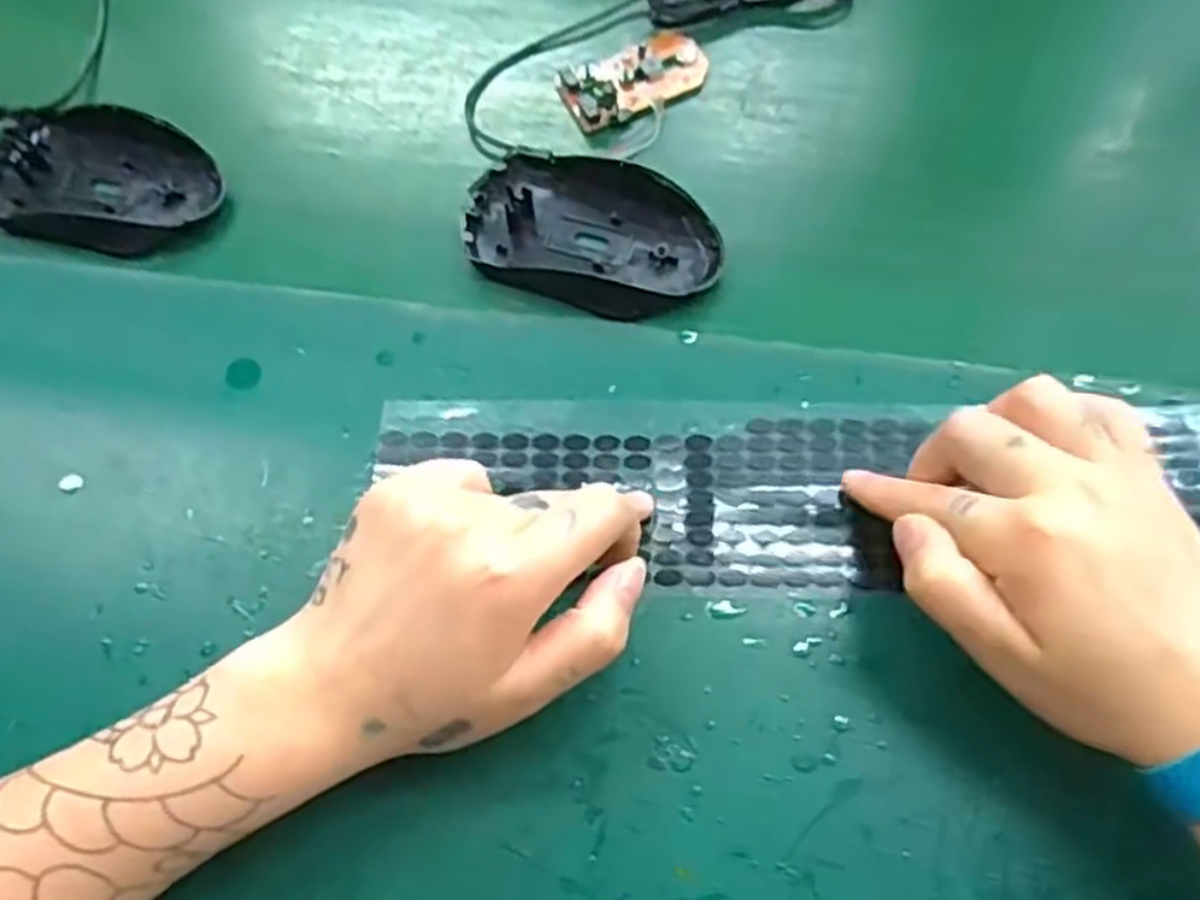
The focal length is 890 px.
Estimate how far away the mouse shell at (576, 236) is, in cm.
39.4
